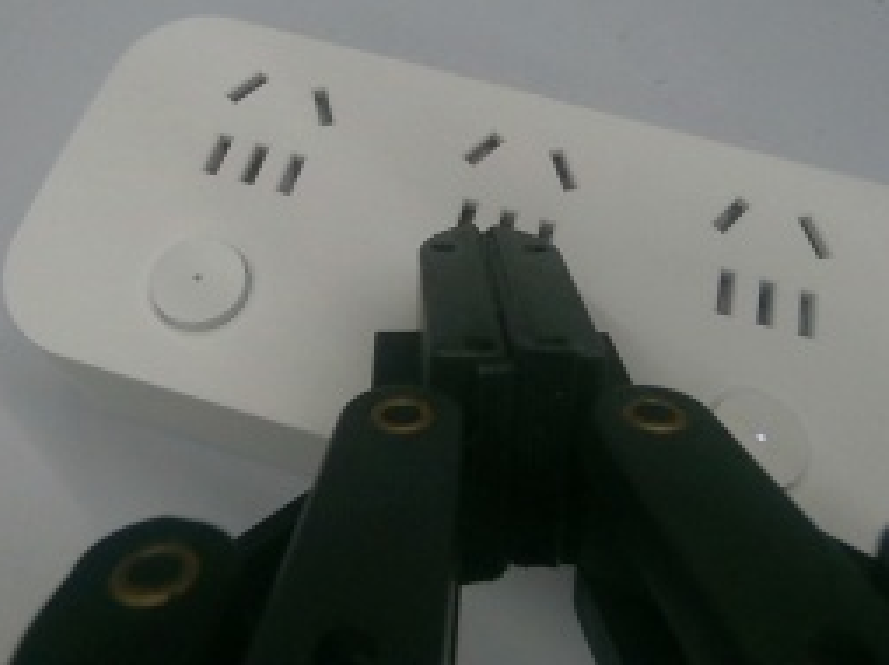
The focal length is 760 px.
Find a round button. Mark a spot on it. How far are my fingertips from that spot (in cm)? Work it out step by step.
Where the fingertips would meet: pixel (461, 289), depth ≈ 11.2 cm
Round button: pixel (197, 274), depth ≈ 11.3 cm
Forward = object depth − fingertip depth = 11.3 − 11.2 = 0.1 cm
Right of the fingertips ≈ -3.9 cm
Down from the fingertips ≈ -0.2 cm
Straight-line distance = √(forward² + right² + down²) = √(0.1² + (-3.9)² + (-0.2)²) = 3.9 cm
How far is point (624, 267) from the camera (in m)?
0.118
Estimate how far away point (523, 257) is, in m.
0.092
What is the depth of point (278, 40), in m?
0.135
